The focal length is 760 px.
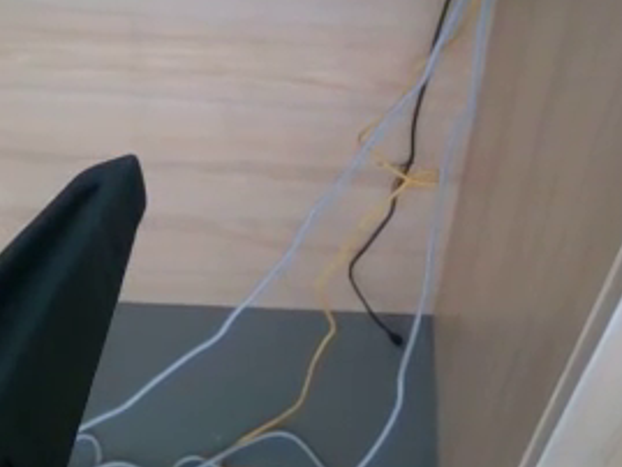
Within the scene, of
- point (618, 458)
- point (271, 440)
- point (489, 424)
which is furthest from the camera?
point (271, 440)

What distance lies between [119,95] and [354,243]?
1.254ft

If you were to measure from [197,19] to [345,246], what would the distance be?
0.40 meters

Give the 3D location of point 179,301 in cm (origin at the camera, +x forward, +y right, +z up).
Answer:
(126.9, -20.4, -11.0)

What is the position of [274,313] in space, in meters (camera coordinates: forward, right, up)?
(1.244, -0.054, -0.127)

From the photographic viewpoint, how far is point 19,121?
40.23 inches

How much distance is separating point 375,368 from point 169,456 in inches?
12.45

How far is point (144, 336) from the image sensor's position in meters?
1.24

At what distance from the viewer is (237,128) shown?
0.99 meters

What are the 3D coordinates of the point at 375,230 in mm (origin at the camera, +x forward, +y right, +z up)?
(1104, 95, 3)

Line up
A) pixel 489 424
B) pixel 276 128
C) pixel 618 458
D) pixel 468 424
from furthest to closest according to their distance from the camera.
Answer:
pixel 276 128 → pixel 468 424 → pixel 489 424 → pixel 618 458

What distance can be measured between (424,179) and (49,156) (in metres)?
0.49

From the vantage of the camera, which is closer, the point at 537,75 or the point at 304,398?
the point at 537,75

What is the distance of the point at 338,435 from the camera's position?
1.12 metres

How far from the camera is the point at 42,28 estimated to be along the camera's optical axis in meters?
0.91

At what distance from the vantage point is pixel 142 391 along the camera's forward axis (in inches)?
46.46

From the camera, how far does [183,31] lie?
89.5cm

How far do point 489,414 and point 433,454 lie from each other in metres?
0.37

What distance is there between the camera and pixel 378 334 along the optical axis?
1.21 meters

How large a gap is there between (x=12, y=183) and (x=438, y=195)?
58.0cm

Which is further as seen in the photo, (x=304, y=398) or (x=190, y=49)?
(x=304, y=398)

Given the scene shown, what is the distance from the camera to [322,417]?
113.9cm

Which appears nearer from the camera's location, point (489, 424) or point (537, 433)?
point (537, 433)
